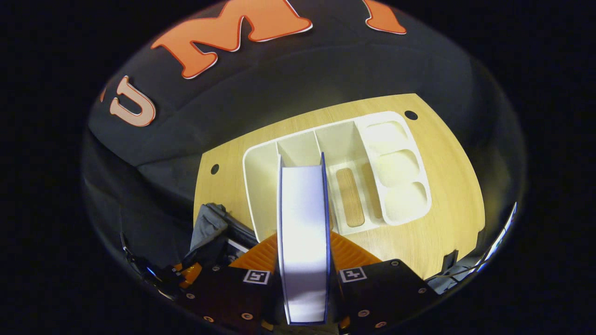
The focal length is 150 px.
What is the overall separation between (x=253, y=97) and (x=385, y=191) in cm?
45.4

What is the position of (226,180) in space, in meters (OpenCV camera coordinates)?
(-0.283, 0.040, 0.534)

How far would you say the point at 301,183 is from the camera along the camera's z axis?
0.12m

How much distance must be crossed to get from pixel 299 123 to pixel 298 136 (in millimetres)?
285

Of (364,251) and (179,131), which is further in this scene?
(179,131)

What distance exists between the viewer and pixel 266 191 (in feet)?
1.20

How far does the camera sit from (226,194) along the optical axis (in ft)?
1.66

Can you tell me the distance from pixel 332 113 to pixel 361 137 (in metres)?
0.32

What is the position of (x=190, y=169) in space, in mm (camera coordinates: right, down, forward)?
(-553, -12, 611)

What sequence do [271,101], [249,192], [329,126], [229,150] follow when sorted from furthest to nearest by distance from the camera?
[229,150]
[271,101]
[249,192]
[329,126]

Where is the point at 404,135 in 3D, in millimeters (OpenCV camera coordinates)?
(198, -77, 221)

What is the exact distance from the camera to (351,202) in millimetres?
359

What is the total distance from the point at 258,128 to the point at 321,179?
0.53 m

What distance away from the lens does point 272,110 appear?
1.577 ft

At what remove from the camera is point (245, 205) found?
18.12 inches

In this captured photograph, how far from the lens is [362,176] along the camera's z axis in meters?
0.37

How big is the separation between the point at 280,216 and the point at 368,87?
536 millimetres

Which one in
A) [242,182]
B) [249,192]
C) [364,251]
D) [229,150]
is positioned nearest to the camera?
[364,251]

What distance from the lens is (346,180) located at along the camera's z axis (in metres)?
0.39

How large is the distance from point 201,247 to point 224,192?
303mm

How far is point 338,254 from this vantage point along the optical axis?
0.09 m

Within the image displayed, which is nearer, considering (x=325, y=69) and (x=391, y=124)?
(x=391, y=124)

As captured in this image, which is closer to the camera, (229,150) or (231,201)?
(231,201)
